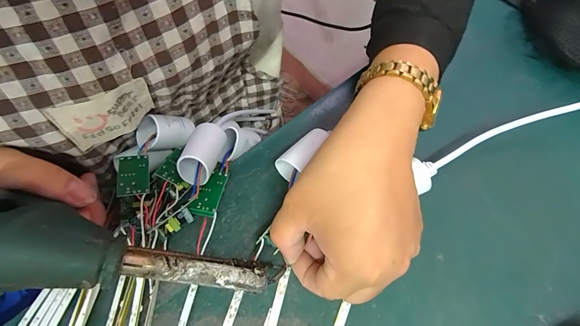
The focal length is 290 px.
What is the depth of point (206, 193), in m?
0.22
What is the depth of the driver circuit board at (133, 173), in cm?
20.8
